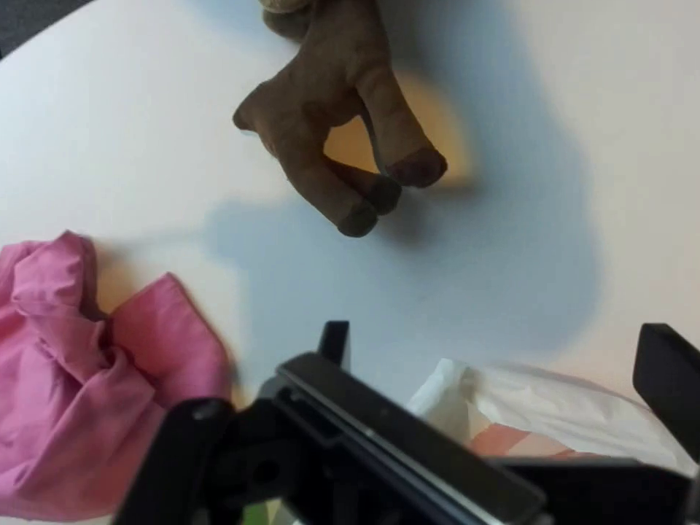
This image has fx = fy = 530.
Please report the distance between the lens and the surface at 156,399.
39.5 cm
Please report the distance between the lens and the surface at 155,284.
39.6 cm
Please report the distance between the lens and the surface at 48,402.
35.4 cm
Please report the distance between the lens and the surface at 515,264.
37.7 cm
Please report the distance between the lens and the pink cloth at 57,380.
35.6 cm
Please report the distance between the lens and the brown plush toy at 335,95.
32.9 cm
